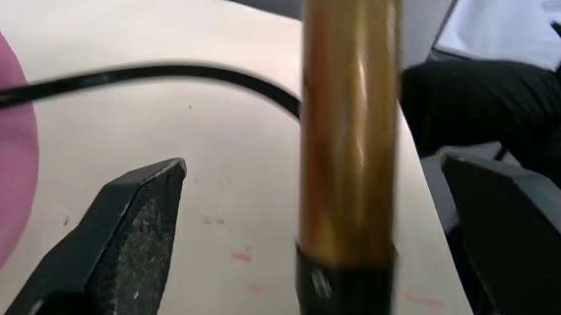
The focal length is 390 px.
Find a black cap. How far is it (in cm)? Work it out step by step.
Pixel: (345, 301)
Opposite edges: (300, 305), (391, 305)
Apparent span = 391 - 300 = 91 px
Real span ≈ 2.0 cm
Depth = focal length · real span / apparent span = 390 · 2.0 / 91 = 8.6 cm
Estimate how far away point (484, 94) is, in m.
0.836
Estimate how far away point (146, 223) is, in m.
0.075
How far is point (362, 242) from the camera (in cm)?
8.2
